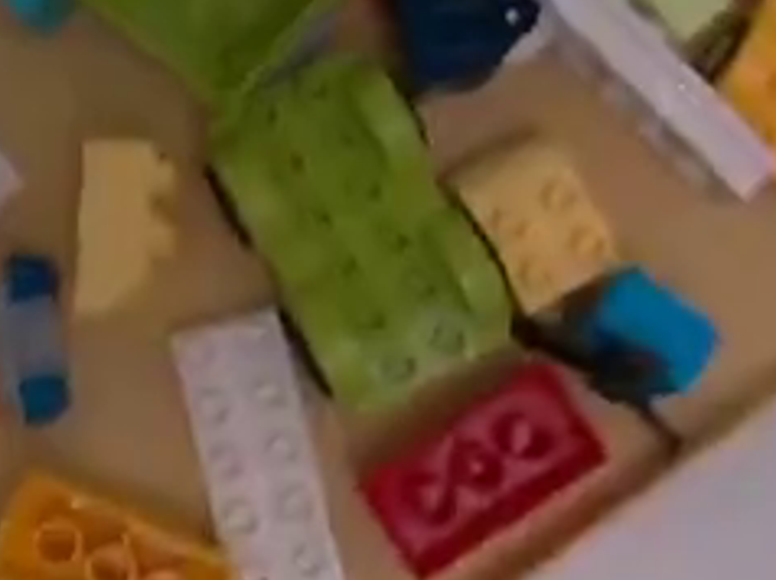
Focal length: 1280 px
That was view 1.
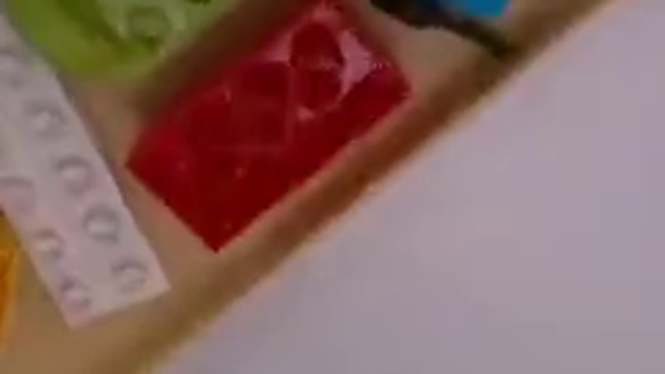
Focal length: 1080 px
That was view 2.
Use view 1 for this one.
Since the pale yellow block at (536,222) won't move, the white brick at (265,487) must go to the right in the image to meet it.
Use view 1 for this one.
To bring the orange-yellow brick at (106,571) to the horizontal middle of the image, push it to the right.
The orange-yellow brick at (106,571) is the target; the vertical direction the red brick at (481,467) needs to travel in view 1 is down.
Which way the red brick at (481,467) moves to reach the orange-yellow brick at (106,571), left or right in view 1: left.
